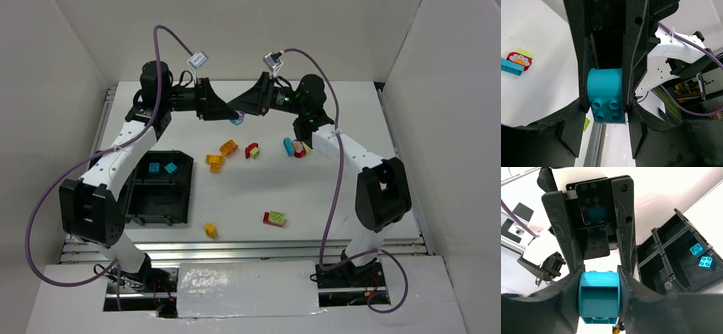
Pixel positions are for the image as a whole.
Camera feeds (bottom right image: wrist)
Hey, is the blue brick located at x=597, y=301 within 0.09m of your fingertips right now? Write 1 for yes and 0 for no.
1
